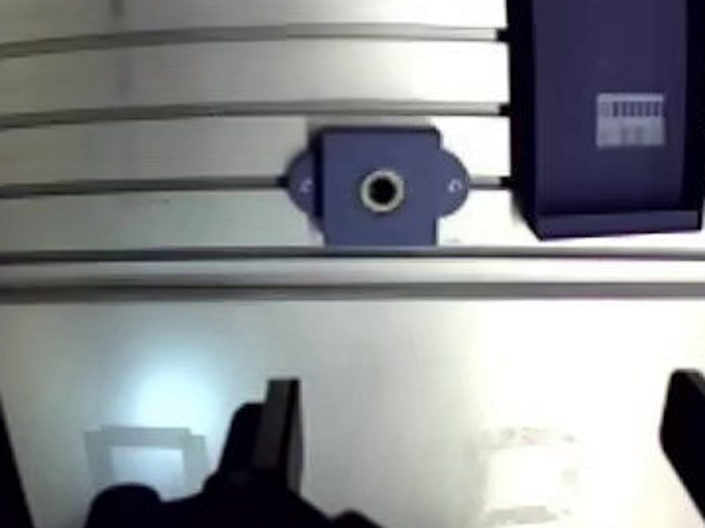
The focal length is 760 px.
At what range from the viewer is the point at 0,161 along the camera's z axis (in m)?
0.486

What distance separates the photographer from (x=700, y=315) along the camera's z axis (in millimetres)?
530

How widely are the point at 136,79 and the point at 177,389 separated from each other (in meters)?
0.224

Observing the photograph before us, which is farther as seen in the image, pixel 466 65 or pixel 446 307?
pixel 446 307

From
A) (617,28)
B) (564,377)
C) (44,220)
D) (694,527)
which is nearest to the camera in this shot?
(617,28)

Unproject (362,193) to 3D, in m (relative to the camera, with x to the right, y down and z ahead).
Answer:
(0.006, -0.045, 0.477)

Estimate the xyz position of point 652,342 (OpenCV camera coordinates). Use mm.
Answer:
(227, 58, 538)

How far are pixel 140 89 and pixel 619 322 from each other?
0.376m

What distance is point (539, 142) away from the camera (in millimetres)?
464

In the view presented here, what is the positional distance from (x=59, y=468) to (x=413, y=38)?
0.423 m

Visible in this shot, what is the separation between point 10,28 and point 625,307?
476 millimetres

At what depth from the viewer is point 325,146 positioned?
0.467 m

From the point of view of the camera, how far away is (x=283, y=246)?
520mm

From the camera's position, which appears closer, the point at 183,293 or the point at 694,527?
the point at 183,293

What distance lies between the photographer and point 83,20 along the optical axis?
17.92 inches

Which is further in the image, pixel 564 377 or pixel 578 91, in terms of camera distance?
pixel 564 377

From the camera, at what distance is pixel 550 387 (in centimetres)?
54.9

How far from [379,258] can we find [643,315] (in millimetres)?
201

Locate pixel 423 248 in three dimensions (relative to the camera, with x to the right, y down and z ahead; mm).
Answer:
(46, -10, 493)

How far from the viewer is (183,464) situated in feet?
1.822

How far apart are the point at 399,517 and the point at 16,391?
322mm

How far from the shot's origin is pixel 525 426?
55.9 cm

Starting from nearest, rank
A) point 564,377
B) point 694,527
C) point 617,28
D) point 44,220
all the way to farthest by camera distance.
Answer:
point 617,28, point 44,220, point 564,377, point 694,527
